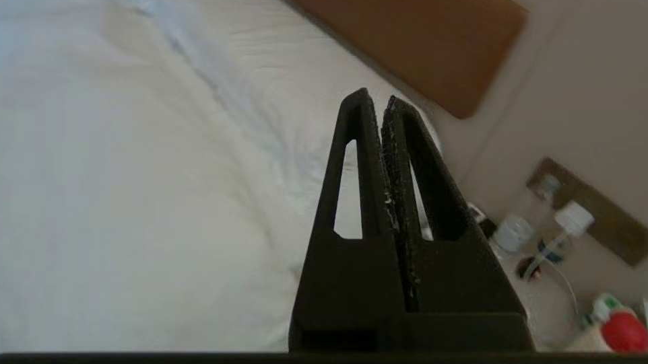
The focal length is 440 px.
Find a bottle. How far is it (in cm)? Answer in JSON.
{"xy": [525, 219], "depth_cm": 101.1}
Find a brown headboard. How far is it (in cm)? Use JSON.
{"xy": [426, 20], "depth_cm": 109.4}
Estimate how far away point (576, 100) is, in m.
0.90
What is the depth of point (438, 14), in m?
1.06
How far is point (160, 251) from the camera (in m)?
0.64
